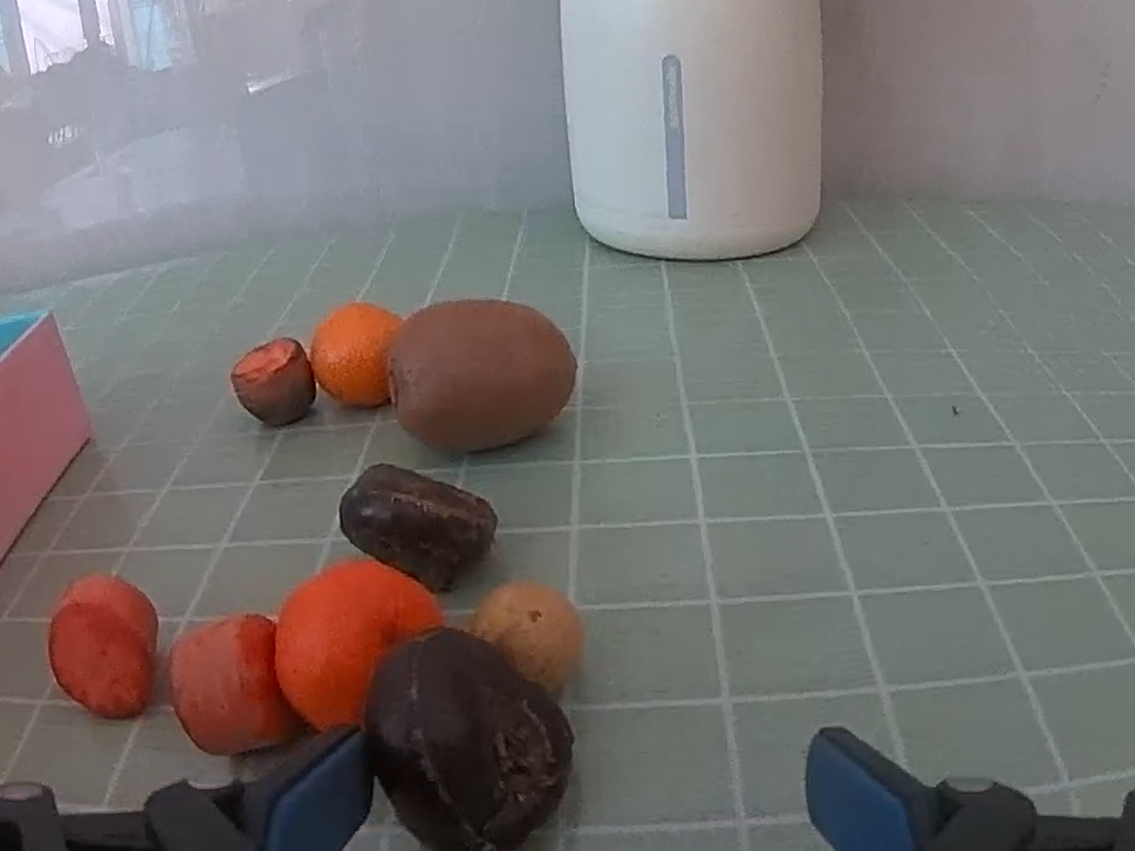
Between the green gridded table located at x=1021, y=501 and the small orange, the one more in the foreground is the green gridded table.
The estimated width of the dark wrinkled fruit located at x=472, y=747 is 4.3 centimetres.
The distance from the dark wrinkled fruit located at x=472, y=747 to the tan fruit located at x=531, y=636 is 4.3 centimetres.
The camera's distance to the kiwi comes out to 26.2 centimetres.
